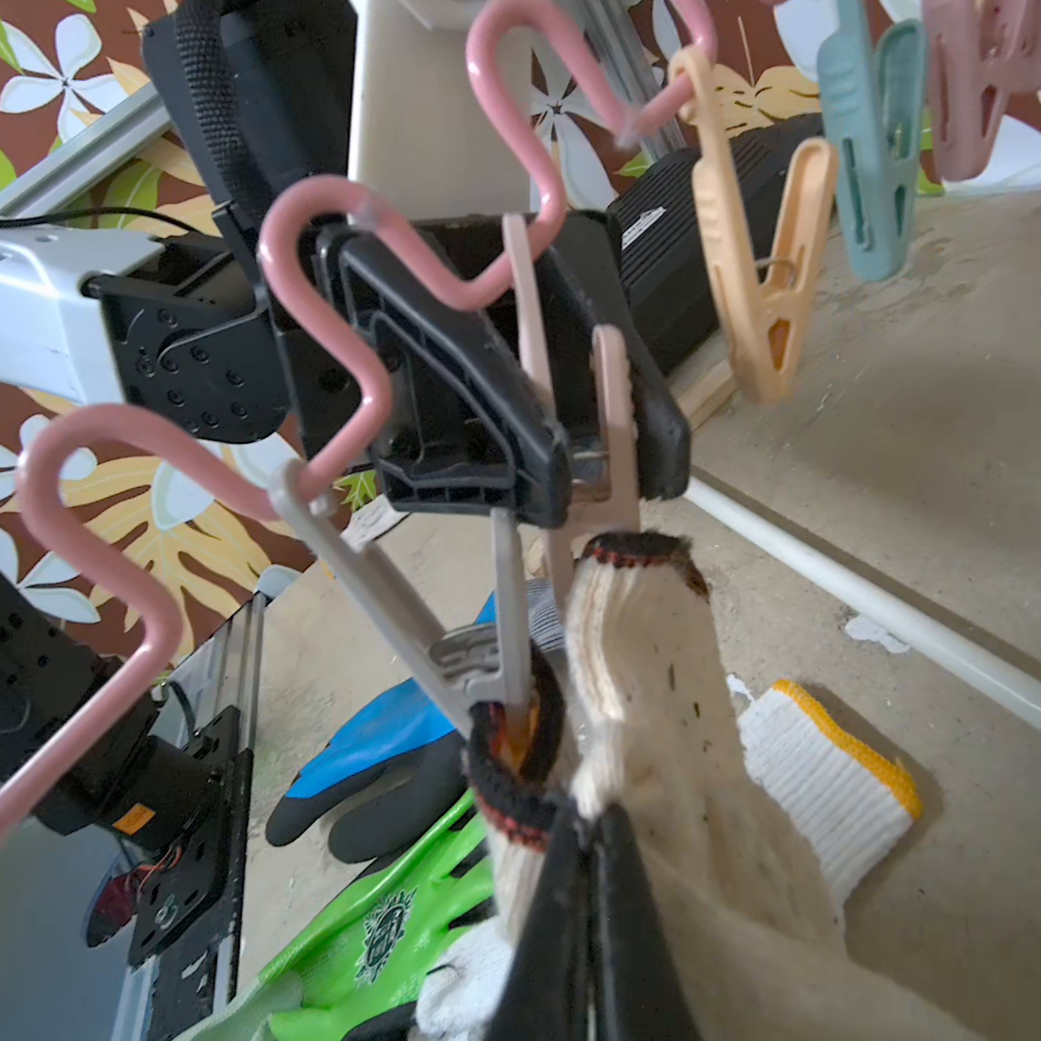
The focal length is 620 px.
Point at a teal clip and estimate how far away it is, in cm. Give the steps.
Location: (872, 86)
Opposite edges: (822, 112), (922, 117)
Apparent span = sqrt((922 - 822)^2 + (117 - 112)^2) = 100 px
Actual span ≈ 2.6 cm
Distance = focal length * actual span / apparent span = 620 * 2.6 / 100 = 16.1 cm
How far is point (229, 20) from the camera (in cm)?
17.8
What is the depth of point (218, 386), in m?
0.235
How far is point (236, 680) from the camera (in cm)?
62.5
